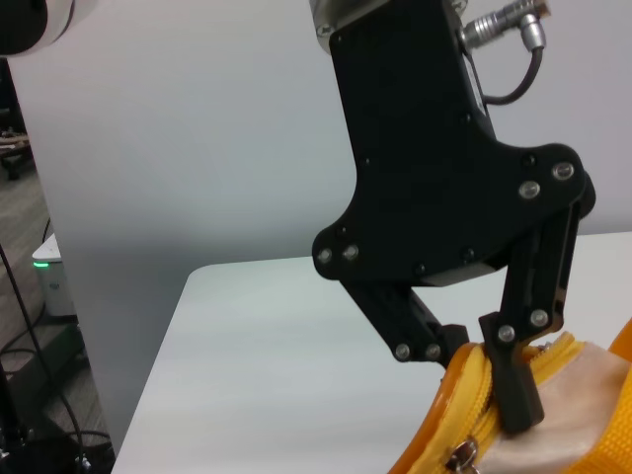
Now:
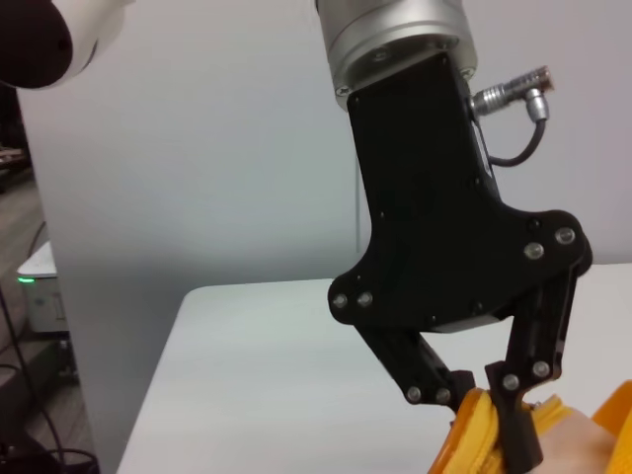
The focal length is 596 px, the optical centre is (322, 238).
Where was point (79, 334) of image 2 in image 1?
[85, 317]
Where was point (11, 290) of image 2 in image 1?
[28, 276]
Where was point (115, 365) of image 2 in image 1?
[123, 347]
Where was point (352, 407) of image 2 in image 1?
[357, 383]
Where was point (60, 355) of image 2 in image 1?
[77, 339]
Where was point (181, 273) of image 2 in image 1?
[184, 251]
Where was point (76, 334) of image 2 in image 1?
[82, 317]
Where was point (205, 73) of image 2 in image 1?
[200, 44]
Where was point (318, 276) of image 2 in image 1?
hidden
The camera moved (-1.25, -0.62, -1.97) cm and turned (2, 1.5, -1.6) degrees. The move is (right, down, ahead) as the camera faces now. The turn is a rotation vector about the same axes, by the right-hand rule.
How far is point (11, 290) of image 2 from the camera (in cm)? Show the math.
In image 1: (28, 276)
Lens distortion: small
With the camera's turn undone = (28, 276) rotated by (-2, -1.5, 1.6) degrees = (6, 289)
Parallax in x = 6 - 11 = -5 px, too small to triangulate
Depth by eye ≈ 234.1 cm
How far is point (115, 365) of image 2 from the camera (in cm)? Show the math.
In image 1: (123, 347)
Lens distortion: small
With the camera's turn undone = (123, 347) rotated by (-2, -1.5, 1.6) degrees = (101, 364)
Parallax in x = 101 - 115 = -14 px
Pixels from centre = 101 - 322 = -221 px
Depth = (focal length · move right - pixels from centre · move ahead) / parallax = (596 · (-1.25) - (-221) · (-1.97)) / (-14) = (-745 - 435.37) / (-14) = -1180.37 / (-14) = 84.3 cm
